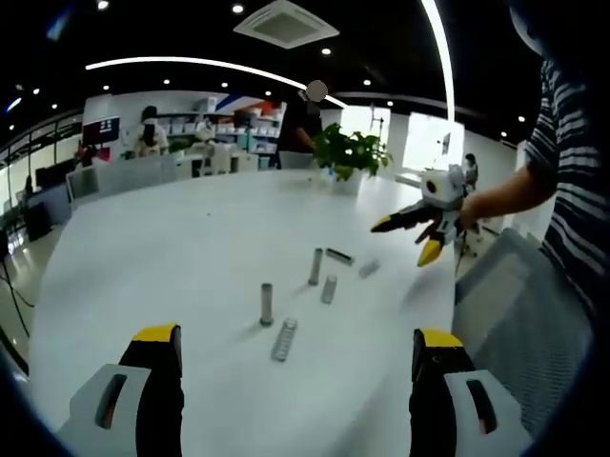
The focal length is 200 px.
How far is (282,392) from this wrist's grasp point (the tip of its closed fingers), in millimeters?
90

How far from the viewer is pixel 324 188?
963 millimetres

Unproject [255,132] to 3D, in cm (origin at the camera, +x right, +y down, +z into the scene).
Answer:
(-118.0, -267.4, 462.2)

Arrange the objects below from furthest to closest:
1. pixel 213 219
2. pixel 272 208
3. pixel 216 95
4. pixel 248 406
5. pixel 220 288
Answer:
pixel 216 95, pixel 272 208, pixel 213 219, pixel 220 288, pixel 248 406

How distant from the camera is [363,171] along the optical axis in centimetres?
86.1

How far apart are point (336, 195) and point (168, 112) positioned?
191.20 inches

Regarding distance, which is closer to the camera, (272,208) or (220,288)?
(220,288)

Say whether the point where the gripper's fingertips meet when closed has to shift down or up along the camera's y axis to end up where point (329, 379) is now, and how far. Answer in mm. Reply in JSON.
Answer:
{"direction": "down", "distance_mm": 81}

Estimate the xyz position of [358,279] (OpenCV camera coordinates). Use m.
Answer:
(0.094, 0.071, 0.318)

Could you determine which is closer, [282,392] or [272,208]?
[282,392]

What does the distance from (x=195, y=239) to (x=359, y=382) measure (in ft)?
1.258

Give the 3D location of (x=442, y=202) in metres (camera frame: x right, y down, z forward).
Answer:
(0.241, -0.058, 0.280)

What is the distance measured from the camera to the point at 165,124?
3329 mm

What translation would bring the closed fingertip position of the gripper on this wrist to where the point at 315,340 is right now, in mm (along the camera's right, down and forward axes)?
(11, 58, 89)

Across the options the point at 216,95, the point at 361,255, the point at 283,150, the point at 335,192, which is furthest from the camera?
the point at 216,95

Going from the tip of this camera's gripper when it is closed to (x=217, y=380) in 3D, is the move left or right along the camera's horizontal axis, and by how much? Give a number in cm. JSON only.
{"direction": "left", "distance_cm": 8.2}

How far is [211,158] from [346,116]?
3.829 metres

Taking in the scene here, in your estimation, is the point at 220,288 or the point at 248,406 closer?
the point at 248,406

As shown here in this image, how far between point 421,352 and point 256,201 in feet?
2.127

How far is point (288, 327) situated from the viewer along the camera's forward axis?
209 millimetres

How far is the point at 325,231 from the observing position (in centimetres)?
48.2

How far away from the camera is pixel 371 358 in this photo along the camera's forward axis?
0.183 metres

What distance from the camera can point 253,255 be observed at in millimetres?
353

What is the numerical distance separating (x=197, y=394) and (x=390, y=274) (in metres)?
0.341

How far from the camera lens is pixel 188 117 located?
3626 mm

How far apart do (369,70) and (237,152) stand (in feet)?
10.013

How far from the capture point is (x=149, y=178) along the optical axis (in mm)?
832
